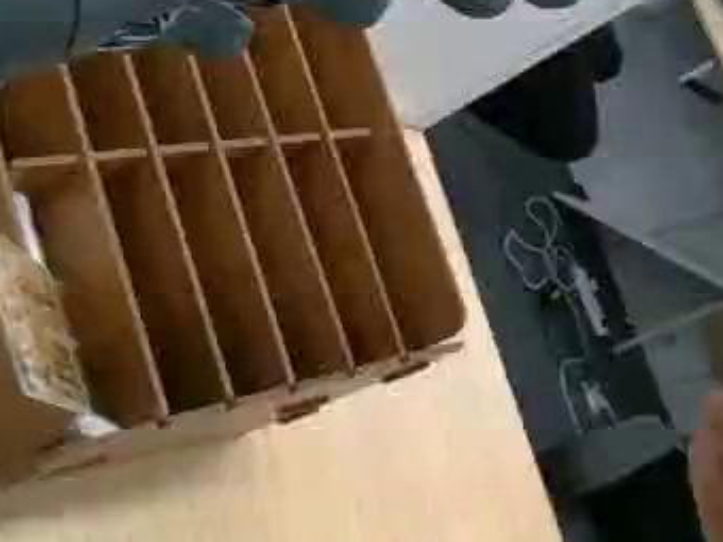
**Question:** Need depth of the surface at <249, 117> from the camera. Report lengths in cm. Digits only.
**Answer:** 36.4

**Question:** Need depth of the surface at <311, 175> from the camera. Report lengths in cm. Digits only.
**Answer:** 37.6

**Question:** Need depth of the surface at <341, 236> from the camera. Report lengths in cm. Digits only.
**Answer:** 37.2

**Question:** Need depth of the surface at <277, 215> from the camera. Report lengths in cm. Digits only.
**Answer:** 36.0

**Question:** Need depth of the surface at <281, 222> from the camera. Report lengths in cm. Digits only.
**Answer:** 35.9

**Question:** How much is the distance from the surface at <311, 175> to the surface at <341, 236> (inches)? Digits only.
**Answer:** 1.1

